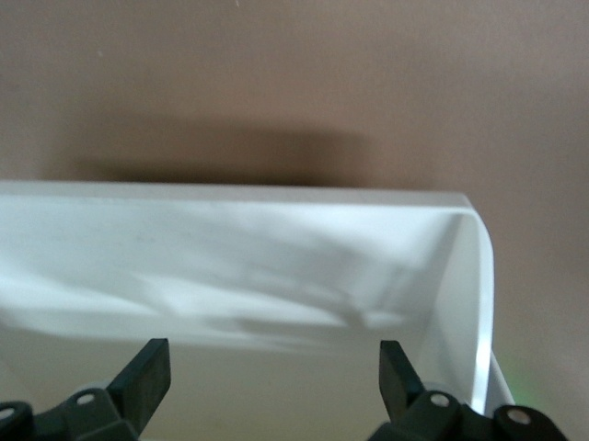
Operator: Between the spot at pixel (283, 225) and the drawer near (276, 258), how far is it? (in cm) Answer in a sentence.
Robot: From the drawer near (276, 258) to the spot at pixel (283, 225) it is 2.0cm.
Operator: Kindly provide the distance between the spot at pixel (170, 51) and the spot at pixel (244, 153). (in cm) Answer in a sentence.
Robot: Measured point to point, the spot at pixel (170, 51) and the spot at pixel (244, 153) are 6.7cm apart.
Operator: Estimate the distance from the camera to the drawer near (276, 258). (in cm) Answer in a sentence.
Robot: The distance between the lens and the drawer near (276, 258) is 16.6cm.
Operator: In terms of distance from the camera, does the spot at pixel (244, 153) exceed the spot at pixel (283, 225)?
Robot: Yes
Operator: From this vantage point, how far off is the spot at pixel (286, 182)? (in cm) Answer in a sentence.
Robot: The spot at pixel (286, 182) lies at roughly 22.7cm from the camera.
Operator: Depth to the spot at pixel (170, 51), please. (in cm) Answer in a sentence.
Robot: The estimated depth of the spot at pixel (170, 51) from the camera is 18.7cm.
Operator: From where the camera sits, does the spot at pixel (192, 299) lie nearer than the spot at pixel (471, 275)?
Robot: No
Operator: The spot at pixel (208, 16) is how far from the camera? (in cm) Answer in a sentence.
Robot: From the lens, the spot at pixel (208, 16) is about 17.5cm away.
